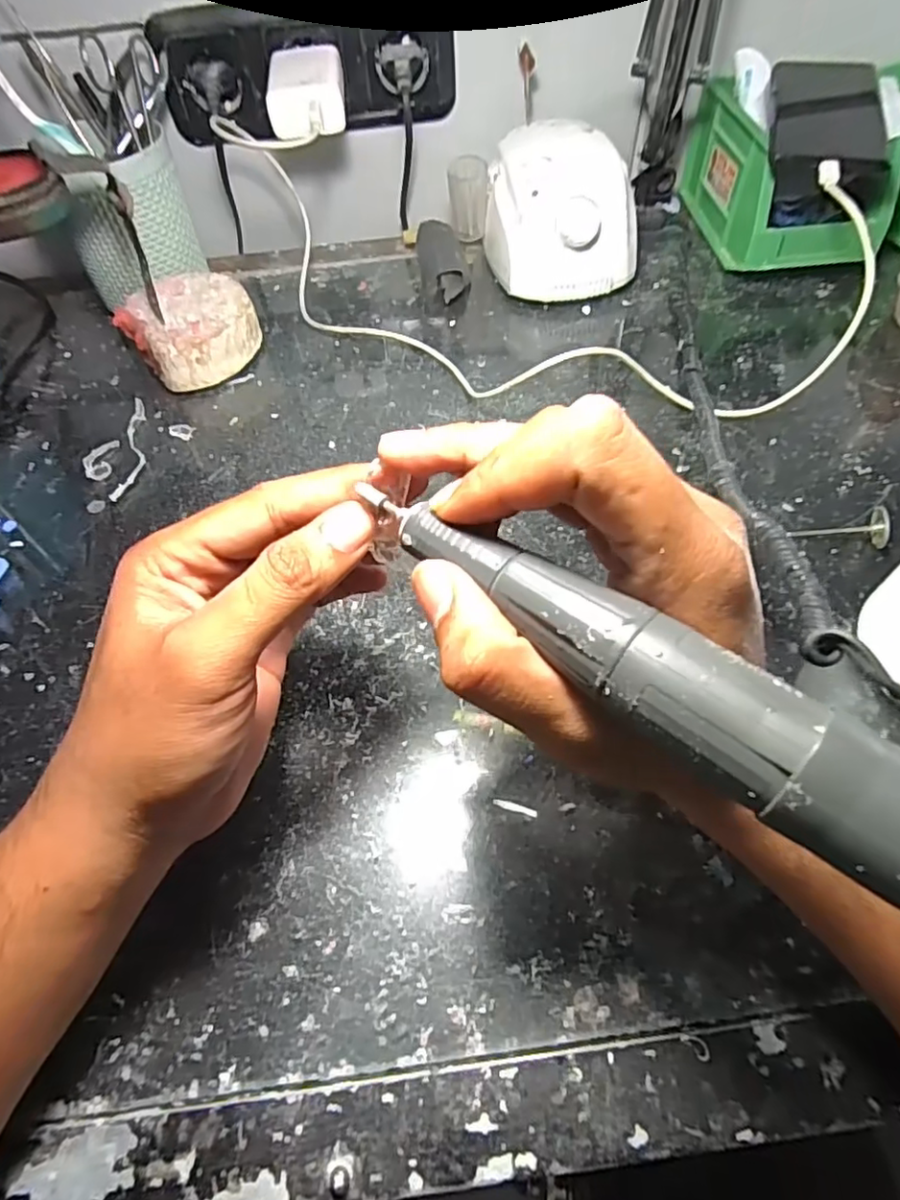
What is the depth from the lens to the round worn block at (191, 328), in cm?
44.6
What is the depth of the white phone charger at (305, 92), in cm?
43.5
